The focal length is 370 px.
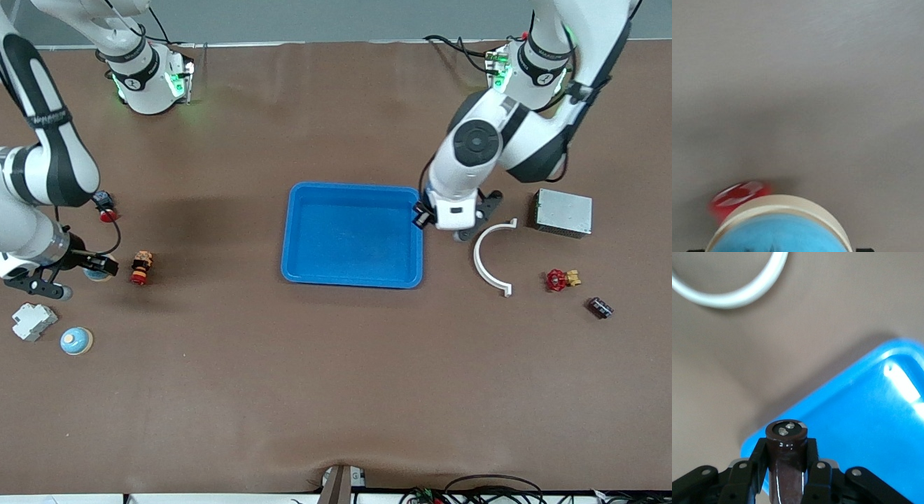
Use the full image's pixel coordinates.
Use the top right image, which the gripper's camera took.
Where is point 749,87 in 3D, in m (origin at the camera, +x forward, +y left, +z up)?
(0.250, 0.032, 0.026)

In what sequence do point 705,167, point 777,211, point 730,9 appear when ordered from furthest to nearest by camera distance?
point 705,167
point 730,9
point 777,211

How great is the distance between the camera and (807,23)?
24.1cm

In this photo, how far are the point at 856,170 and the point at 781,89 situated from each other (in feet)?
0.251

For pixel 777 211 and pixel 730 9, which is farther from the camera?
pixel 730 9

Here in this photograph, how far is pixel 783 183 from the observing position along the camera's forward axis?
261 mm

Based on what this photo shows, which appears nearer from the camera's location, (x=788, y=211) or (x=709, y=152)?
(x=788, y=211)

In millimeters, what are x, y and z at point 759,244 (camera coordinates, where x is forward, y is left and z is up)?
(126, 13, -40)

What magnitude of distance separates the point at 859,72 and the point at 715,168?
119mm

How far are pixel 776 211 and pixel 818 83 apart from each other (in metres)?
0.124

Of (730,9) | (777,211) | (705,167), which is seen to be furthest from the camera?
(705,167)

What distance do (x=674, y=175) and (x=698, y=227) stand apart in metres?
0.042

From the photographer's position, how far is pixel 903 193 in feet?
0.852

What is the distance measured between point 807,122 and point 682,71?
0.296 feet

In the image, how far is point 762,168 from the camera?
260 millimetres

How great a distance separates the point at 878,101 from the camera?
0.249 m

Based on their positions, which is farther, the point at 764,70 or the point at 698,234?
the point at 698,234

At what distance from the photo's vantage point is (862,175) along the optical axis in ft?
0.848

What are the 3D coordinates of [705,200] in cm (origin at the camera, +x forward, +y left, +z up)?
(26.6, 6.6, -5.3)

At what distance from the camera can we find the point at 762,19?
242 millimetres

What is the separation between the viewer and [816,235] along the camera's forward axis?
0.130 meters

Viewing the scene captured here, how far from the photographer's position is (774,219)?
133 millimetres
